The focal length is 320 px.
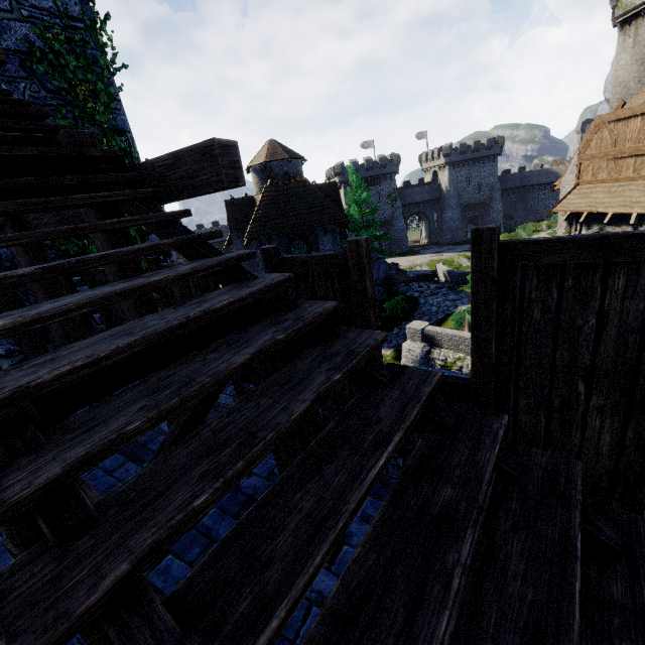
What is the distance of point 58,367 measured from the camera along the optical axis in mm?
1275

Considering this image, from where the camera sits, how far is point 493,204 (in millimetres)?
61906

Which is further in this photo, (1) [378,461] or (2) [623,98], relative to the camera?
(2) [623,98]

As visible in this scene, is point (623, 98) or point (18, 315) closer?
point (18, 315)

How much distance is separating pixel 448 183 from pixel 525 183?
15.9 metres

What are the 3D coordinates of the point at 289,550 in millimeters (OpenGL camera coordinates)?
(-106, -735, -1039)

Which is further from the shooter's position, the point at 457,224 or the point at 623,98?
the point at 457,224

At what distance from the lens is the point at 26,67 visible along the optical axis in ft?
20.5

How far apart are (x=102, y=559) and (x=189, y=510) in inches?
9.3

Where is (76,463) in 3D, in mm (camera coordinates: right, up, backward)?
(-787, -449, -1030)

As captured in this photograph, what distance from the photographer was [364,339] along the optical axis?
193cm

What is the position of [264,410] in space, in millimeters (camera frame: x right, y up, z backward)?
(-254, -386, -1413)

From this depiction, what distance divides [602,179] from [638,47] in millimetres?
33303

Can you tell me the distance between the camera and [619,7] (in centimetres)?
3378

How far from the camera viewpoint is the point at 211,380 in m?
1.40

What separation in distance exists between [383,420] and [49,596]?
124cm

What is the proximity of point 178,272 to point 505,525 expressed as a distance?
82.3 inches

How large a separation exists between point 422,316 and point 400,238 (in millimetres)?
43547

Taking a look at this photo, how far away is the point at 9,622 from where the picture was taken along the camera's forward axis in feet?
2.54

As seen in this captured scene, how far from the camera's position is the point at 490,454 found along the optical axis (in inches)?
59.0

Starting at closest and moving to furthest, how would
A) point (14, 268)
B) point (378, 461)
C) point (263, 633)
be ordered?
point (263, 633) → point (378, 461) → point (14, 268)

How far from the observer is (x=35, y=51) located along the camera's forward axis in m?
6.27

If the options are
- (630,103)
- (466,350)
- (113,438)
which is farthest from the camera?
(630,103)
